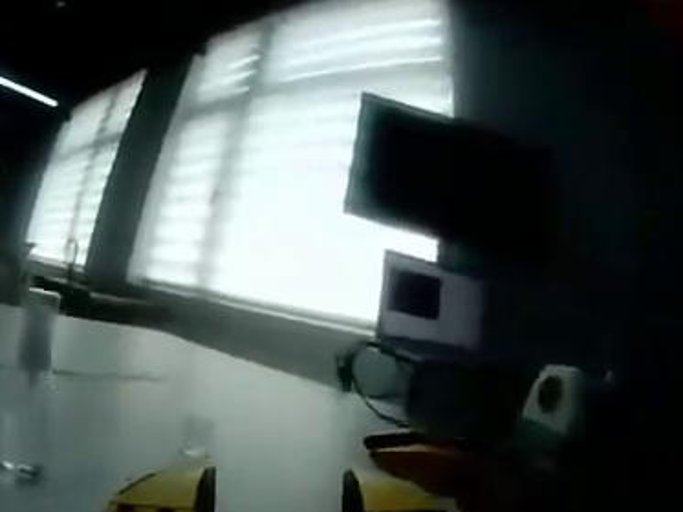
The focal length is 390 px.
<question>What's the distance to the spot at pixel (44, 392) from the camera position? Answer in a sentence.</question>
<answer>The estimated depth of the spot at pixel (44, 392) from the camera is 0.6 ft.</answer>
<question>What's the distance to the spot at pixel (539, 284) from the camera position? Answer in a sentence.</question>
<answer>The estimated depth of the spot at pixel (539, 284) from the camera is 3.5 ft.</answer>
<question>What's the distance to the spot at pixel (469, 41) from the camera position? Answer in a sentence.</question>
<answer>The estimated depth of the spot at pixel (469, 41) from the camera is 4.8 ft.</answer>
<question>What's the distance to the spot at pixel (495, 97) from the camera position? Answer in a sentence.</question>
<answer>The estimated depth of the spot at pixel (495, 97) from the camera is 4.4 ft.</answer>
